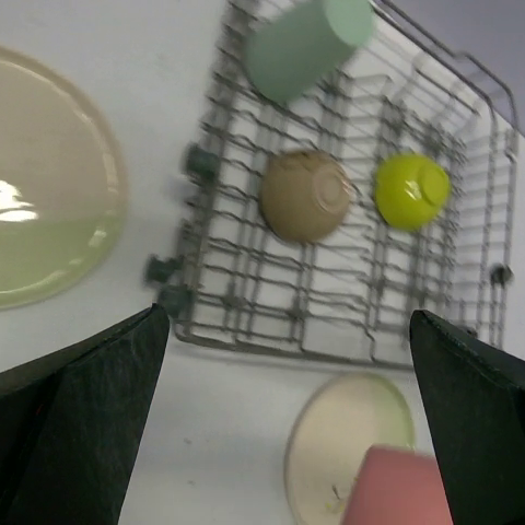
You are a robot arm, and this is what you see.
If the photo were cut along a vertical line running between the mint-green cup @ (301, 46) and the coral-pink cup @ (398, 489), which piece would hold the coral-pink cup @ (398, 489), the right or left one?
Answer: Right
If the coral-pink cup @ (398, 489) were shoved straight away from the mint-green cup @ (301, 46), which way would it slide in the camera's view, right or left?
Answer: Right
If the camera may only move in a straight line, which of the coral-pink cup @ (398, 489) or the mint-green cup @ (301, 46) is the longer trip to bump?
Answer: The mint-green cup
If the cream plate @ (41, 190) slid sideways at a constant speed, which way, left or right, would get it out of the photo sooner?
Answer: Left
